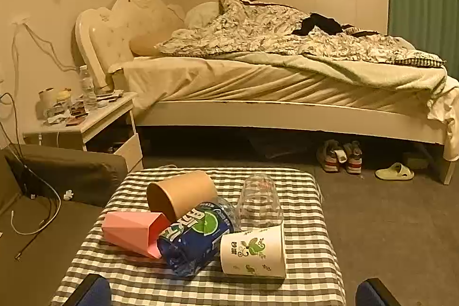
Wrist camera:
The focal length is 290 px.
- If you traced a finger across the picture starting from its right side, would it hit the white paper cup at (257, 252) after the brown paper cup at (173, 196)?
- no
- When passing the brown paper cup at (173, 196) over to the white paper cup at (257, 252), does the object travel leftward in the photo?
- no
